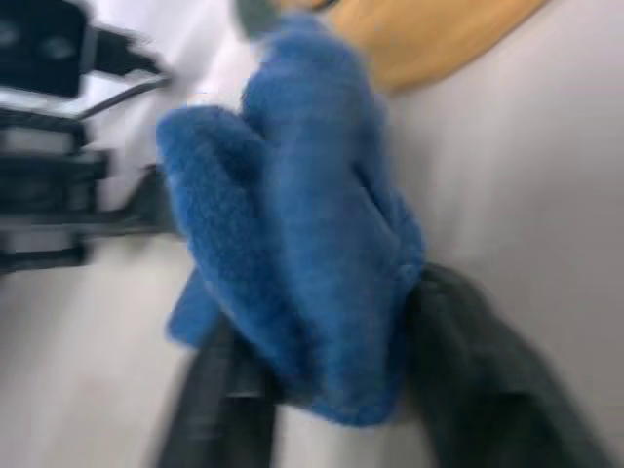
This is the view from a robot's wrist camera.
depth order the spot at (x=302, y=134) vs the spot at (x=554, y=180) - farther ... the spot at (x=554, y=180)
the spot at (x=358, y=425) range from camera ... 3 in
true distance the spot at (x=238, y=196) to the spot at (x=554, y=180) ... 3 in
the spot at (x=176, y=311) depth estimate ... 3 in
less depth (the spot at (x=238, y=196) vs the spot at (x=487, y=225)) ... the spot at (x=238, y=196)
